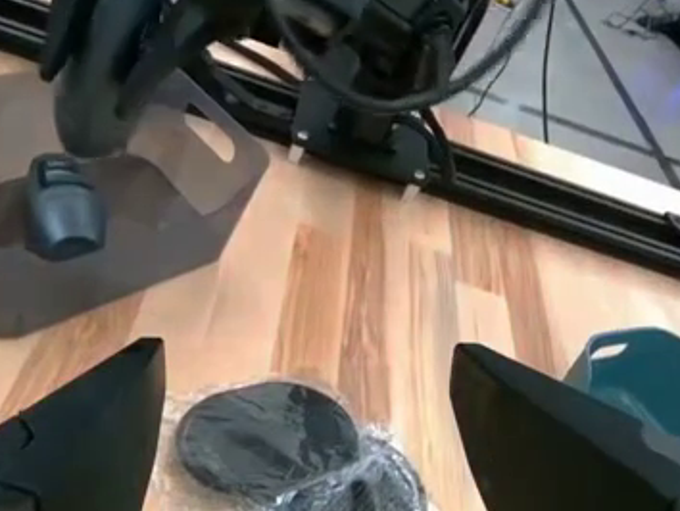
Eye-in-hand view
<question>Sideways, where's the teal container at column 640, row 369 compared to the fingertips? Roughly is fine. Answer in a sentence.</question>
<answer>The horizontal offset in the image from the tool tip to the teal container is 26 centimeters to the right.</answer>
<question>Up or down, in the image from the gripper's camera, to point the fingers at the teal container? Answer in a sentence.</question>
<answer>For the jaws to point directly at the teal container, the camera frame direction is down.</answer>
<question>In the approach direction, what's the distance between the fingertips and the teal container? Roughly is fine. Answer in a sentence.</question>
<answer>The approach-axis offset between the TCP and the teal container is 28 centimeters.</answer>
